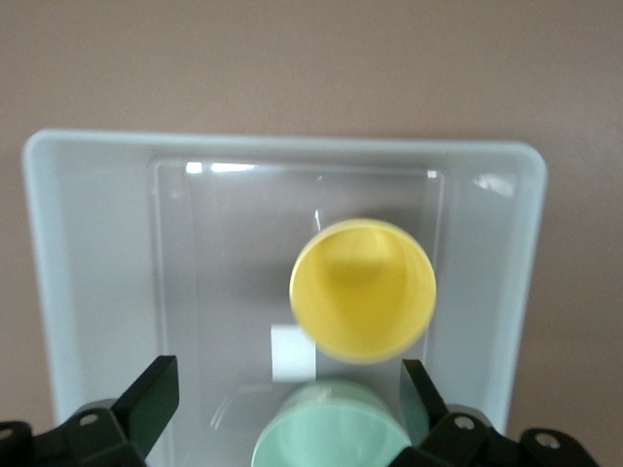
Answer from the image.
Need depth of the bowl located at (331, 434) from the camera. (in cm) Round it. About 32 cm
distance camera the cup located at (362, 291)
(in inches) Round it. About 11 in
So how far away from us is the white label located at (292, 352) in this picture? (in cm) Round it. About 31 cm
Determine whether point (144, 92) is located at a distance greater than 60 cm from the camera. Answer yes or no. No
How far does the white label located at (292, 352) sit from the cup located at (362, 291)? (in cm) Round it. About 8 cm
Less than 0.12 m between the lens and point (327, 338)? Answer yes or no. No
